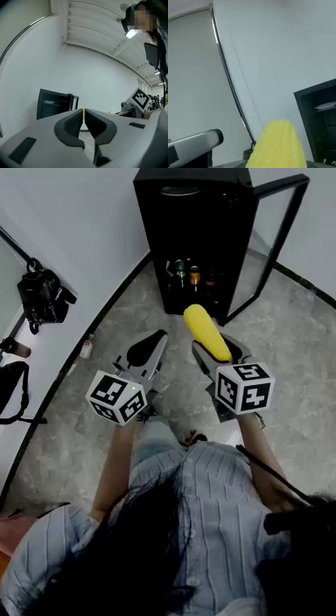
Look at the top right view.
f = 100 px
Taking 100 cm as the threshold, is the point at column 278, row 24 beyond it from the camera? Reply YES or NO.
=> YES
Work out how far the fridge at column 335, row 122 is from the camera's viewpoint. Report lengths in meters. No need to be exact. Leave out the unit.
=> 0.64
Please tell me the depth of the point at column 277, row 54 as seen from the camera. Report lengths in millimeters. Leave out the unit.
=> 1151
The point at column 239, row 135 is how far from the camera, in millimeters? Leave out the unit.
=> 1111
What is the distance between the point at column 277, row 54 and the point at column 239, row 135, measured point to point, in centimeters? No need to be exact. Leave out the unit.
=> 99
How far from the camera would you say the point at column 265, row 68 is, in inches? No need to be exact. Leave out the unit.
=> 43
